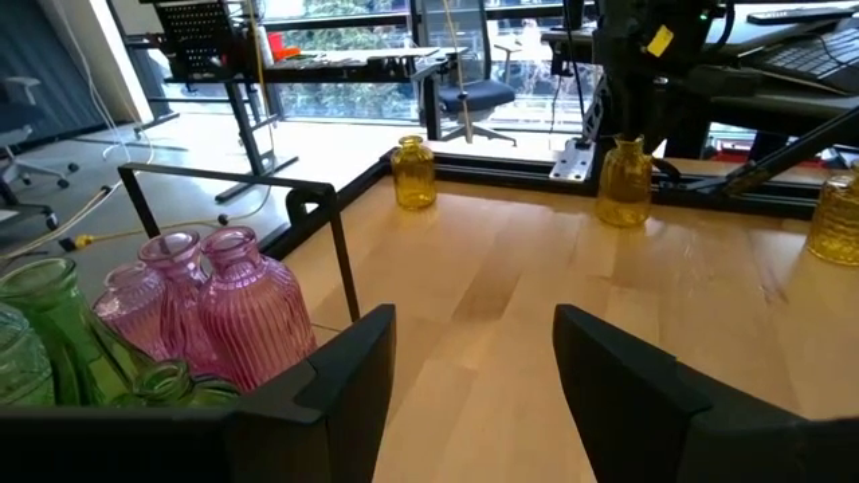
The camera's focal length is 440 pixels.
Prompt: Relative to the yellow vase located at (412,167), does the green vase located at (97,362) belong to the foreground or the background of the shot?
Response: the foreground

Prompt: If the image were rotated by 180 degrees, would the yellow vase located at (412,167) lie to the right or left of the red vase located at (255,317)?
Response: left

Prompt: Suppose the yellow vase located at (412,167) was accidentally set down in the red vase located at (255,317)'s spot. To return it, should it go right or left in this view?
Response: right

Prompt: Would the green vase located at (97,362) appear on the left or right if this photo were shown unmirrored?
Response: left

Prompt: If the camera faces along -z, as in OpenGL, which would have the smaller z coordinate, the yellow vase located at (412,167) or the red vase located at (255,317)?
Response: the yellow vase

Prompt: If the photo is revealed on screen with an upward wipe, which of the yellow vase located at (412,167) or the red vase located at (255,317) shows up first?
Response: the red vase

